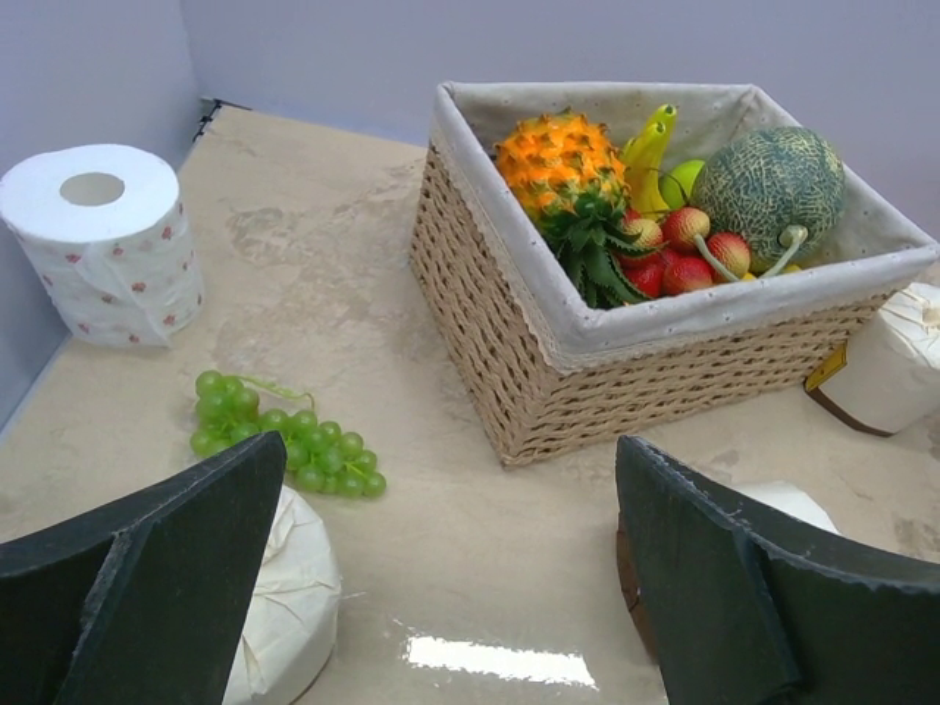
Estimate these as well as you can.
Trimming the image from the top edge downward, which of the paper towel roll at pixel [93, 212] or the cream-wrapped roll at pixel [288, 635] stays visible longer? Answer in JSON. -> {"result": "the cream-wrapped roll"}
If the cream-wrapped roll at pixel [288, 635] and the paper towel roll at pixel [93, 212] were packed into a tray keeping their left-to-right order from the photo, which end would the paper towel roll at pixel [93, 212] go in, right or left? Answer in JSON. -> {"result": "left"}
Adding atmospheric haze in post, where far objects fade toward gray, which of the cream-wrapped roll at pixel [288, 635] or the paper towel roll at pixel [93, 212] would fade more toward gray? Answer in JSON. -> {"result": "the paper towel roll"}
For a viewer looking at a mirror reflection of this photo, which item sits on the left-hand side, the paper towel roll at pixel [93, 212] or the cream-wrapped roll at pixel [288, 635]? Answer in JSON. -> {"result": "the cream-wrapped roll"}
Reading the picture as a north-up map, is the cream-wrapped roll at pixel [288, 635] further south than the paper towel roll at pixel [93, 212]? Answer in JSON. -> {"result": "yes"}
